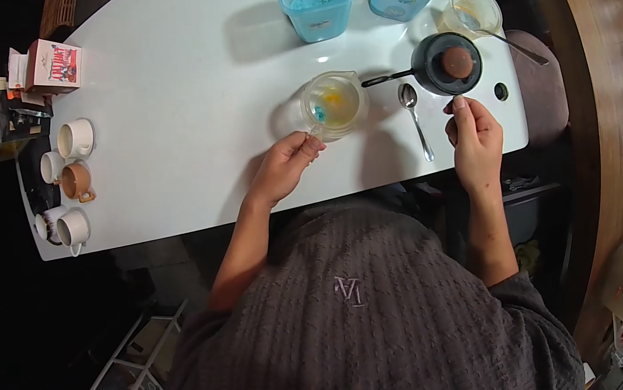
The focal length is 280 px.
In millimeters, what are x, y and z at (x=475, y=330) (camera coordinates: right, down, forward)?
(128, 110, 171)

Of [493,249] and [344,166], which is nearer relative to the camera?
[493,249]

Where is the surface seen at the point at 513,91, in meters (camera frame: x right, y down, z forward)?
(0.392, -0.198, 0.399)

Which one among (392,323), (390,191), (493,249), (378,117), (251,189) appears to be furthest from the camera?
(390,191)

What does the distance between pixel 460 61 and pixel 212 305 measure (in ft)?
1.522

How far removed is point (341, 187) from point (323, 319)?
279 millimetres

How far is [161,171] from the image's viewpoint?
0.495 metres

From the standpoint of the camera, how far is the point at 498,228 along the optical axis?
0.925 feet

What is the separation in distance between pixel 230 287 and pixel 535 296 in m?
0.425

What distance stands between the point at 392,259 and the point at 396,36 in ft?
1.209

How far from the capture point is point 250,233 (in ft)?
1.224

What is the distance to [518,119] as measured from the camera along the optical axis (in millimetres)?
409

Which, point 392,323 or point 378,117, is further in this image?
point 378,117

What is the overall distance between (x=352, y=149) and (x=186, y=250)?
1.517 meters

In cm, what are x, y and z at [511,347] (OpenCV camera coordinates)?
(15.6, 12.4, 14.8)

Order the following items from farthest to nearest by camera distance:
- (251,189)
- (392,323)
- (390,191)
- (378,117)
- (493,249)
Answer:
1. (390,191)
2. (378,117)
3. (251,189)
4. (493,249)
5. (392,323)

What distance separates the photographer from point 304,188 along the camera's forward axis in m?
0.457

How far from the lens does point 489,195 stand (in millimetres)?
270

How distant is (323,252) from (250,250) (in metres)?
0.124

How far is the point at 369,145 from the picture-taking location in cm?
44.7

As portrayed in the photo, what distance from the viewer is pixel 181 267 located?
5.434 feet

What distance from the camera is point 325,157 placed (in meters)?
0.446
